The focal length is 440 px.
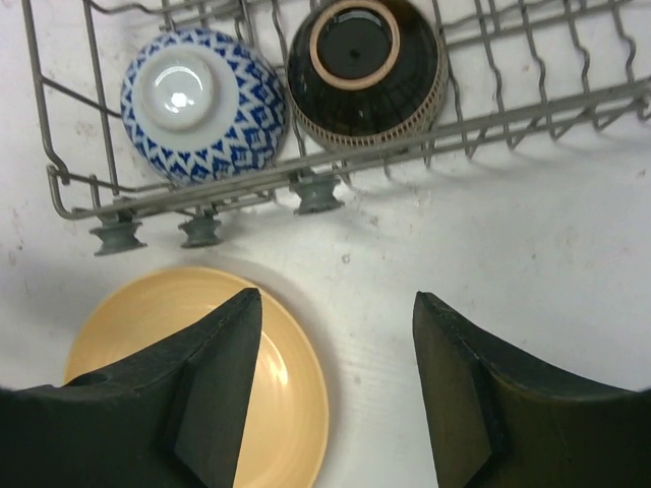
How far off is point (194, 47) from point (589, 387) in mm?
288

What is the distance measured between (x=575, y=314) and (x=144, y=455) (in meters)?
0.300

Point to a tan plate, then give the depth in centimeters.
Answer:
(288,398), 31.8 centimeters

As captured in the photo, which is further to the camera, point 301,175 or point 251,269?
point 251,269

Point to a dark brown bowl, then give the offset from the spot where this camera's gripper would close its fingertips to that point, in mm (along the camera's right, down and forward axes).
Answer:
(364, 66), offset (19, -121, 105)

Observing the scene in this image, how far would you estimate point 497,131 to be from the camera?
304 mm

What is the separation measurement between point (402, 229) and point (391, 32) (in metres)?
0.129

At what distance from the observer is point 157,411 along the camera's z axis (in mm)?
66

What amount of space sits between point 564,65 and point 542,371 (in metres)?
0.293

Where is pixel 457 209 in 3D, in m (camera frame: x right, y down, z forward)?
(0.093, -0.024, 0.308)

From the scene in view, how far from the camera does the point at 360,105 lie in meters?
0.264

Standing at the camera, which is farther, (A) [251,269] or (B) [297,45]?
(A) [251,269]

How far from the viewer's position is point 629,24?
0.290 metres

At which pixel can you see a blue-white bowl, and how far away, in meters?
(199, 103), 0.274 meters

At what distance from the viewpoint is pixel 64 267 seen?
0.364 metres

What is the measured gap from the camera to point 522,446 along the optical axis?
5.9 centimetres

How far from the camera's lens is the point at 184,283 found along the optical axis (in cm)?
32.8

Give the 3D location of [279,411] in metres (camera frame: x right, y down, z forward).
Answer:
(-0.033, 0.121, 0.319)

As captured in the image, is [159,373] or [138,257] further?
[138,257]

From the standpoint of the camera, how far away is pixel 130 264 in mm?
352
